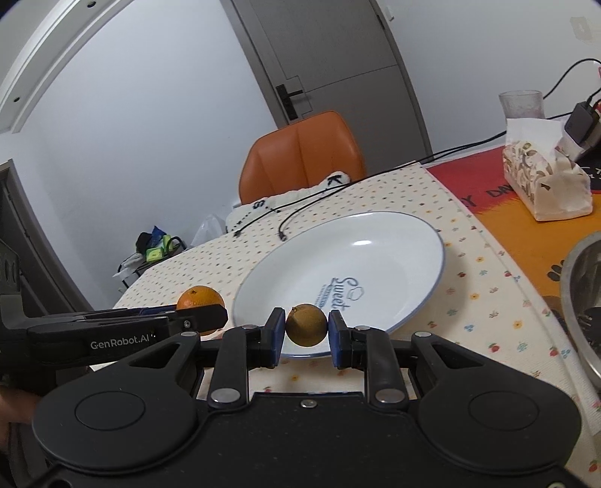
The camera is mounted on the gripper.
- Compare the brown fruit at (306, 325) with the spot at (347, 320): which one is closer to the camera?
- the brown fruit at (306, 325)
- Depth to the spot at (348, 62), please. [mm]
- 1419 mm
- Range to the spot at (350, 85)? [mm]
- 1487 mm
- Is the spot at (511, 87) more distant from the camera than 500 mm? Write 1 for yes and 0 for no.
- 1
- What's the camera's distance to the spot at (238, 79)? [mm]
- 1481 mm
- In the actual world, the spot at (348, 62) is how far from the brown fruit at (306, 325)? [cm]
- 174.8 cm
